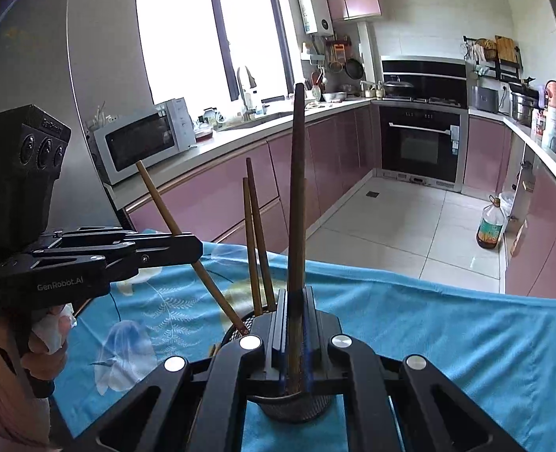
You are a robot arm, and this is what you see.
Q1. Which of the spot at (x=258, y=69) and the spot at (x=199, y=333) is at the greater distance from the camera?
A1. spot at (x=258, y=69)

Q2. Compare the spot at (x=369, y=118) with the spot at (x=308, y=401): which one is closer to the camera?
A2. spot at (x=308, y=401)

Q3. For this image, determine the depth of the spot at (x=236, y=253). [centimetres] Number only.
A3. 41.5

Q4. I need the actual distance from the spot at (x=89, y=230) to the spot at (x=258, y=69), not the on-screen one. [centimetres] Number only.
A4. 218.1

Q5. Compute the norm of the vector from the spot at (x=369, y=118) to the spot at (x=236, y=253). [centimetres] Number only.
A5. 210.5

